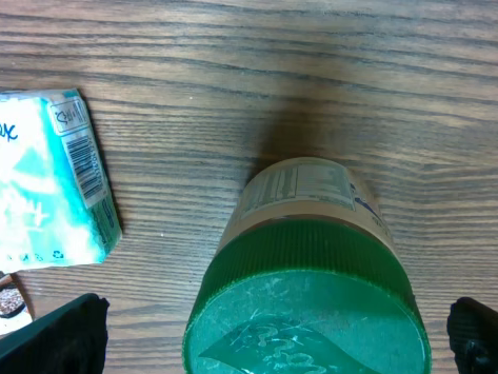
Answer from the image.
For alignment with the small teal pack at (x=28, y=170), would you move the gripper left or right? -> Left
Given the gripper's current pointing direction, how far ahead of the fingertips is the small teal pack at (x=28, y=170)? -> Around 54 millimetres
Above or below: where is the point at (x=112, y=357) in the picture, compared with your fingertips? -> Below
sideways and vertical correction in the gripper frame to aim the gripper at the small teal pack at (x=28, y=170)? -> Left: 103 millimetres, then up: 21 millimetres
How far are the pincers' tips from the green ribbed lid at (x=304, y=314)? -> Around 17 millimetres
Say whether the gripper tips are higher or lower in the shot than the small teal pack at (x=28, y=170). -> Lower
